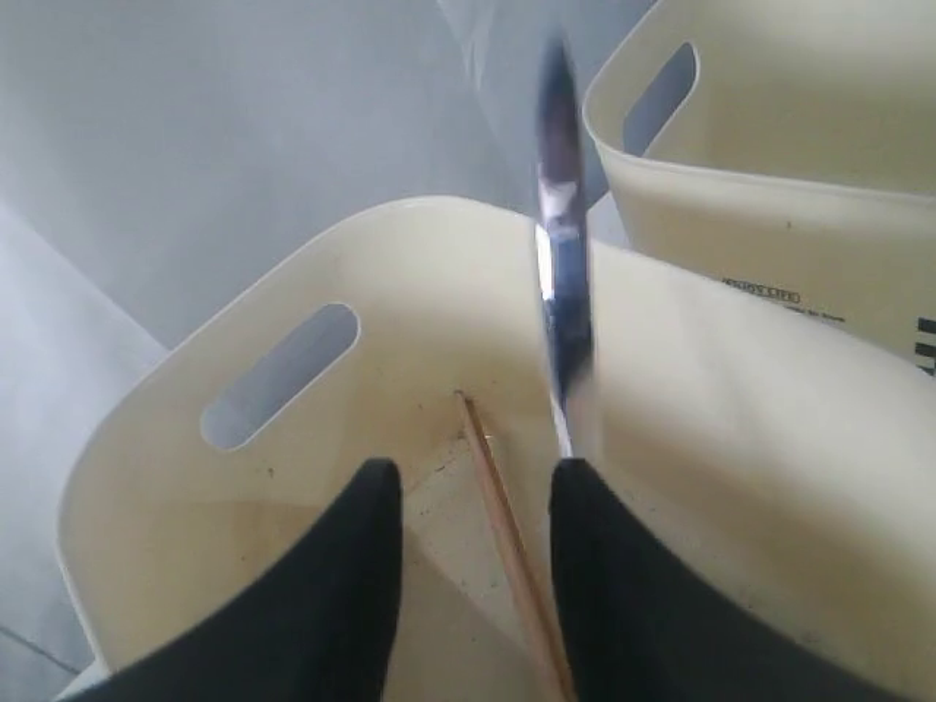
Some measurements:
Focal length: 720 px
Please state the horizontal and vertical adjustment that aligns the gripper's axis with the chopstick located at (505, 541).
1.6 centimetres right, then 14.2 centimetres down

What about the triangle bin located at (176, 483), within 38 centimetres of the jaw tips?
yes

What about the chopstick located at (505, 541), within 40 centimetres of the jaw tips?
yes

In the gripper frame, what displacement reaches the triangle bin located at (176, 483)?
10.9 centimetres left, then 7.9 centimetres down, then 12.8 centimetres forward

